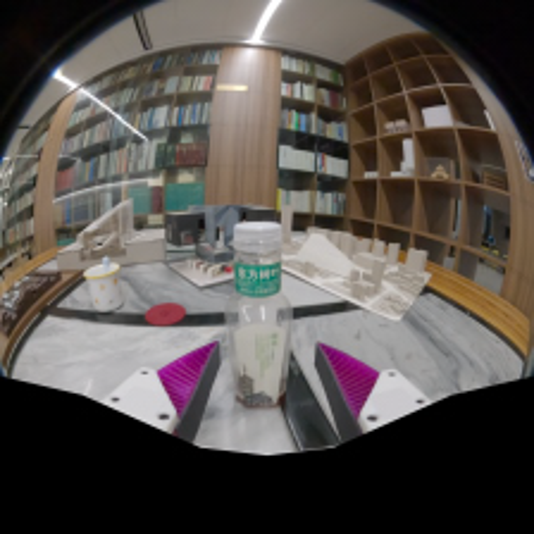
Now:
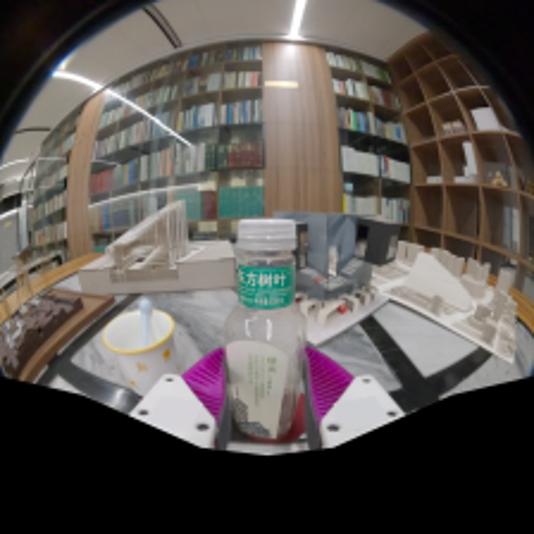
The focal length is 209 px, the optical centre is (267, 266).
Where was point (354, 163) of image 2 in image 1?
[290, 160]
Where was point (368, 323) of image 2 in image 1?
hidden
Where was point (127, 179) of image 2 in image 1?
[87, 177]
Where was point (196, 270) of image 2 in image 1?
[138, 249]
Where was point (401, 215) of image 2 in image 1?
[336, 207]
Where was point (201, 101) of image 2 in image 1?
[157, 103]
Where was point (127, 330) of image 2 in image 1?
[96, 272]
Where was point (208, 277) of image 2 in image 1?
[146, 254]
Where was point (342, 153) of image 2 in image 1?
[279, 151]
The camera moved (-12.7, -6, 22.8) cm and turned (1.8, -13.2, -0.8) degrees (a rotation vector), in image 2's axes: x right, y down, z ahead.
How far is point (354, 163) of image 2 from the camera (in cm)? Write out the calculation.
Same point in image 1: (290, 160)
Lens distortion: too large to triangulate
Depth by eye: about 180.5 cm
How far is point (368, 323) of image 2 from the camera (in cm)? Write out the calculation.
Same point in image 1: hidden, so can't triangulate
Depth by eye: about 38.2 cm
